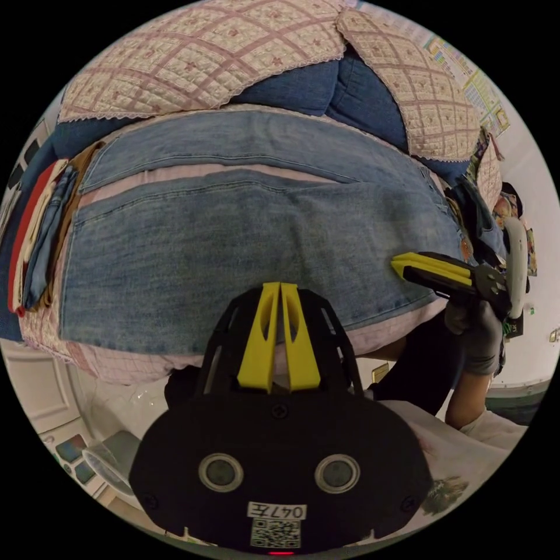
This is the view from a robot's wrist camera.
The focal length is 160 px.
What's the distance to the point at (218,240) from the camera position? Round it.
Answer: 23 cm
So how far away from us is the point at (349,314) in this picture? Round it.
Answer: 25 cm
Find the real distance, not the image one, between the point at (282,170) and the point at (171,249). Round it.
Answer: 27 cm
